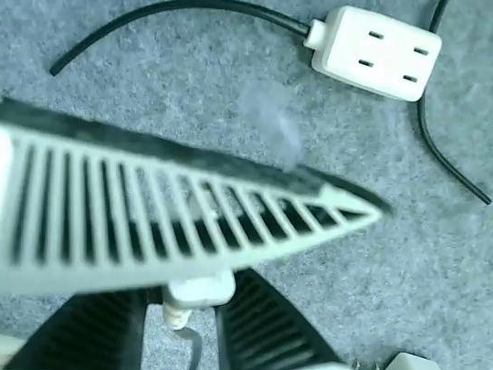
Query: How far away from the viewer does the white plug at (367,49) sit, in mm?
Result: roughly 177 millimetres
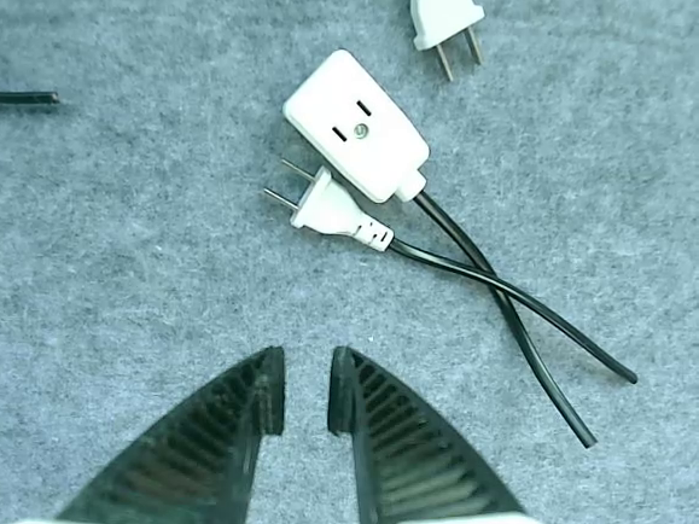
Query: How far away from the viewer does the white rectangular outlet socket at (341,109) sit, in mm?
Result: roughly 186 millimetres
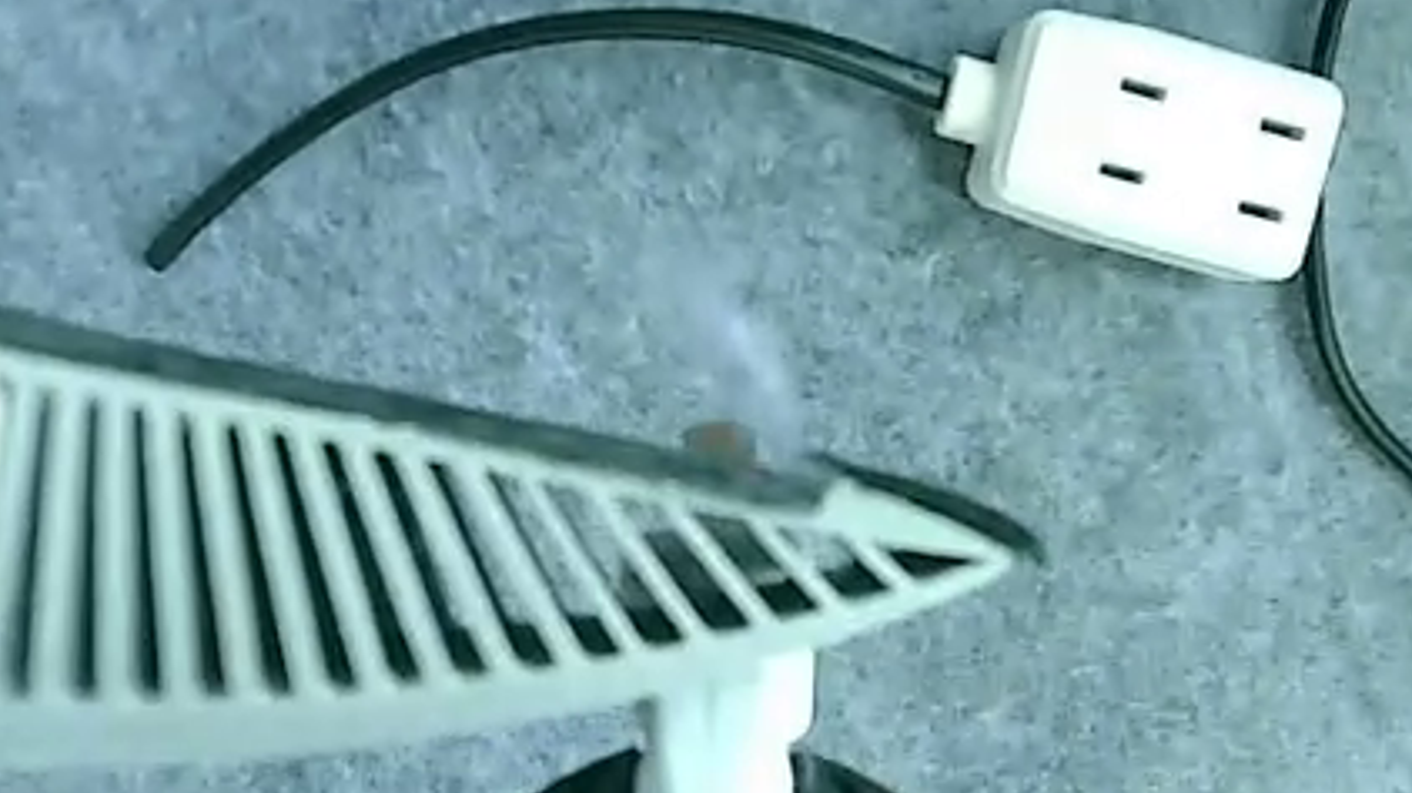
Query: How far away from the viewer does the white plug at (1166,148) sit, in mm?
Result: roughly 218 millimetres
